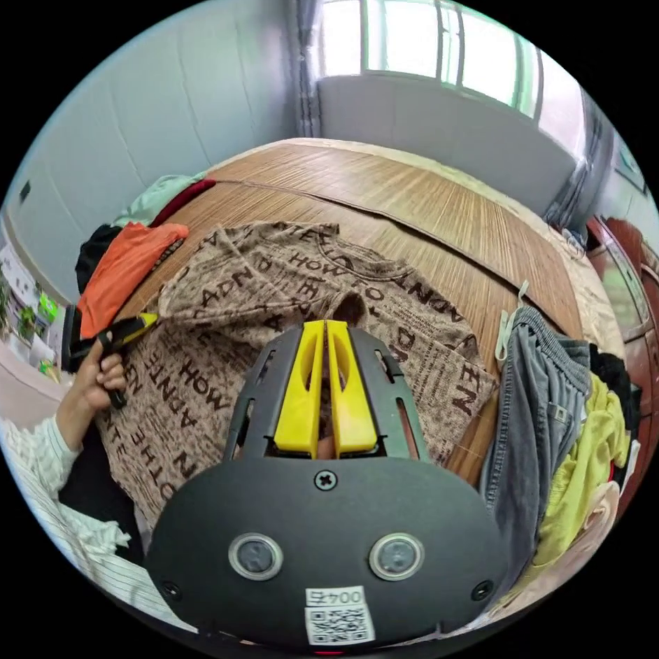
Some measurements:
- The spot at (434, 208) to the spot at (477, 422), how far? Answer in mm.
- 518 millimetres
- The spot at (451, 294) to the spot at (418, 341), how far? Answer in mm.
- 135 millimetres
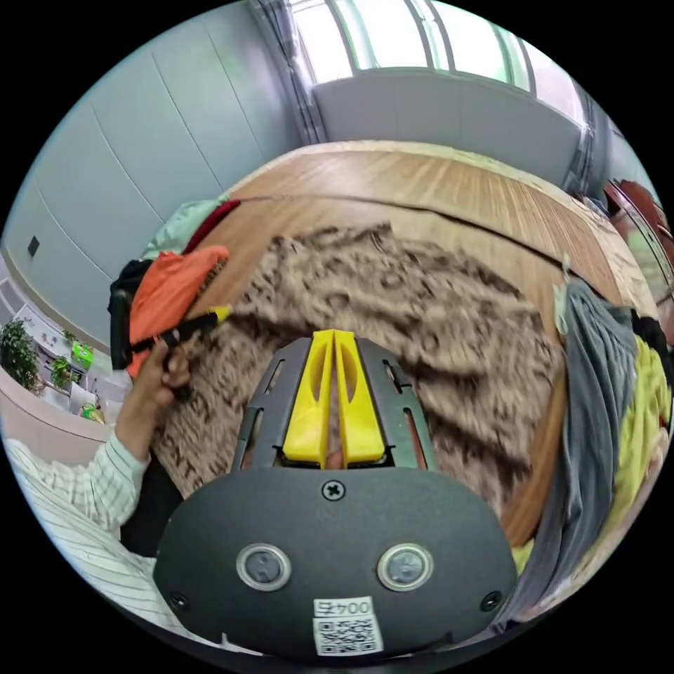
- The spot at (441, 334) to the spot at (484, 302), how far? Answer in mm.
- 104 millimetres
- The spot at (340, 166) to the spot at (466, 434), how far? Answer in mm.
- 883 millimetres
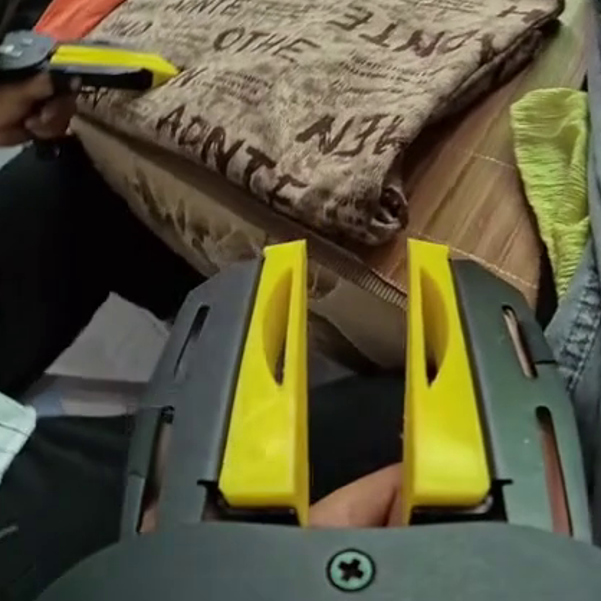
- The spot at (59, 503) to the spot at (220, 121), how far? Answer in mm.
- 262 millimetres
- The spot at (456, 88) to the spot at (28, 387), how far? Answer in mm.
- 525 millimetres
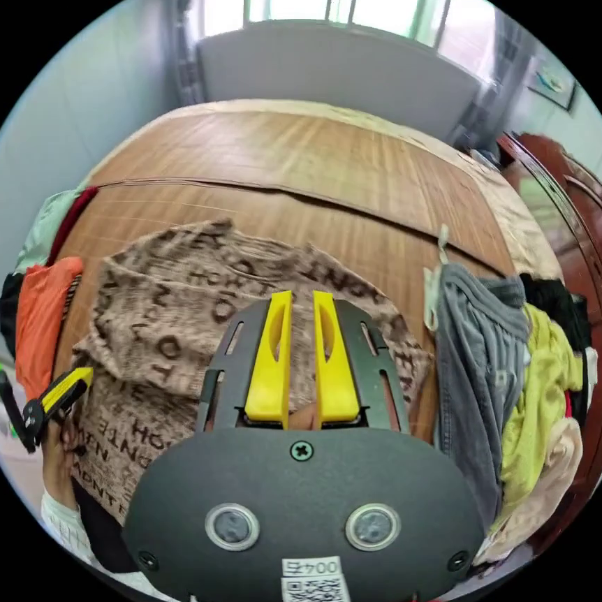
- The spot at (346, 199) to the spot at (273, 248), how far? Answer in mm.
- 197 millimetres
- The spot at (471, 395) to the spot at (321, 262), how far? Answer in mm.
- 283 millimetres
